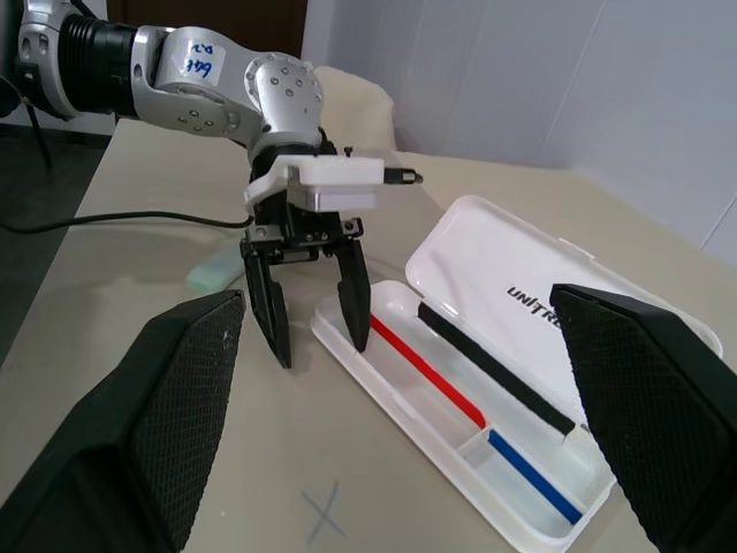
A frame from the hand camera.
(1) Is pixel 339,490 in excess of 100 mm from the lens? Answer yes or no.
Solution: yes
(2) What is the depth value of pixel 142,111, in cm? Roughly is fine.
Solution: About 28 cm from the camera.
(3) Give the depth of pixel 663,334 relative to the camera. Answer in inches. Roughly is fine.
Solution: Close to 3 in.
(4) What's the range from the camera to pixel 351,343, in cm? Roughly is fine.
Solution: Estimated at 29 cm.
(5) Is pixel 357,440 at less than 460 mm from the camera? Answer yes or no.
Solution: yes
